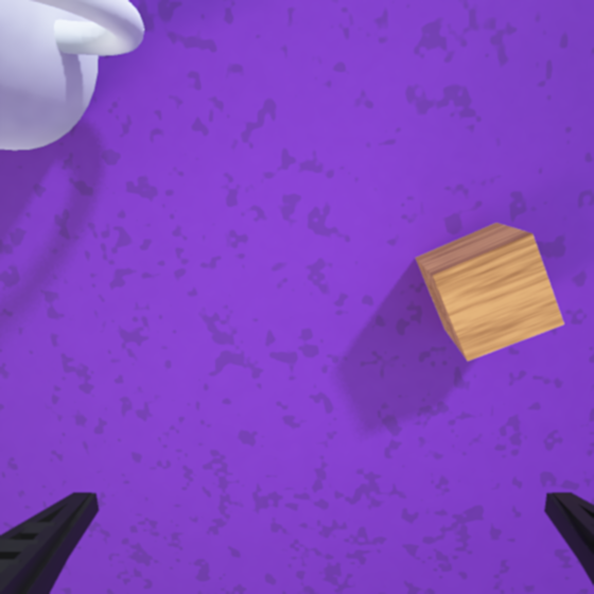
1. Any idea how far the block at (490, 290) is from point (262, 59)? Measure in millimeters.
Close to 121 mm.
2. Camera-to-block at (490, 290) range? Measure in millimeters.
I'd estimate 158 mm.
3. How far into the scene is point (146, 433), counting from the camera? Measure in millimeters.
I'd say 223 mm.
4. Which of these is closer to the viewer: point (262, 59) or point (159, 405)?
Point (262, 59), it seems.
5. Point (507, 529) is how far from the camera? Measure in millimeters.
Roughly 222 mm from the viewpoint.
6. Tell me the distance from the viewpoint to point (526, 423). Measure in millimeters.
It's 207 mm away.
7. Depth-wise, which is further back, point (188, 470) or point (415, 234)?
It would be point (188, 470).
